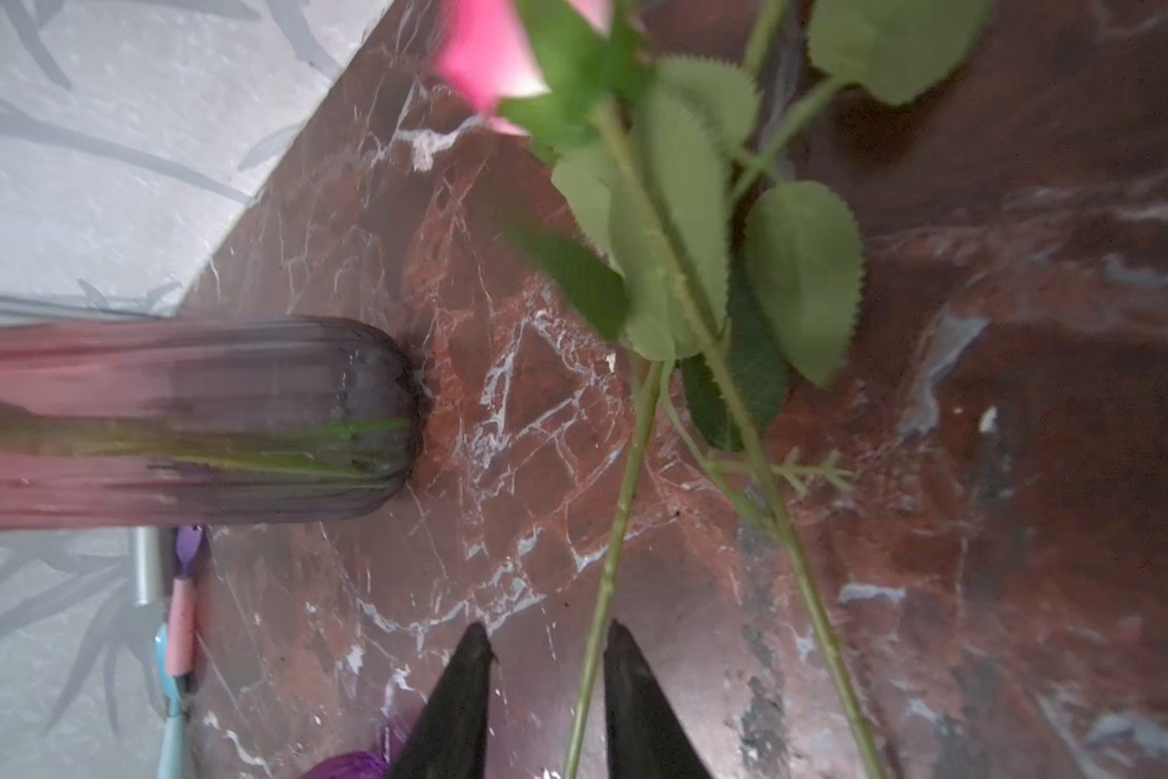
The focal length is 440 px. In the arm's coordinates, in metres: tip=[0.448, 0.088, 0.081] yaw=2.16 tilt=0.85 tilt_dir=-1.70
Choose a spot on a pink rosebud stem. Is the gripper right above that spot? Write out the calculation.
Pink rosebud stem: pixel (614, 541)
Where the gripper would land: (680, 562)
Offset right in the picture ≈ -0.025 m
Offset up in the picture ≈ 0.002 m
Picture right, in the arm's axes = (cos(yaw), sin(yaw)) = (cos(2.16), sin(2.16)) = (-0.556, 0.831)
Picture up, in the arm's axes = (-sin(yaw), cos(yaw)) = (-0.831, -0.556)
Move = offset right × picture right + offset up × picture up = -0.025 × (-0.556, 0.831) + 0.002 × (-0.831, -0.556) = (0.012, -0.022) m
New position = tip + move = (0.448, 0.088) + (0.012, -0.022) = (0.460, 0.066) m
Length of the move = √(0.012² + (-0.022)²) = 0.025 m
Lined up (within 0.02 m)? 0.025 ≥ 0.02, so no
